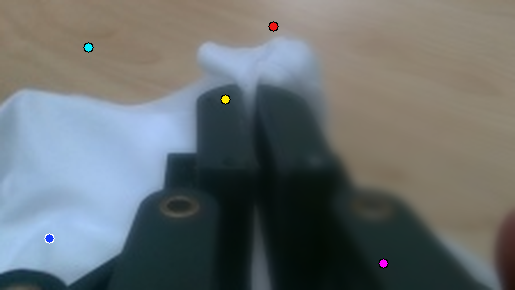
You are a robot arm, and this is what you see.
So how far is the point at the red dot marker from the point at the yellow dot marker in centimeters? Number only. 16.3
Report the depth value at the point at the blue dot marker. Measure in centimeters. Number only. 18.3
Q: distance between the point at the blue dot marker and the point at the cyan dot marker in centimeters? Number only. 12.8
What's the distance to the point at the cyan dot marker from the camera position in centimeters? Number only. 27.1
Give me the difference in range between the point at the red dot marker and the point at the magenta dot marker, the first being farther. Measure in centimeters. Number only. 19.4
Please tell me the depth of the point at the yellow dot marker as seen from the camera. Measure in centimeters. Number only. 10.4
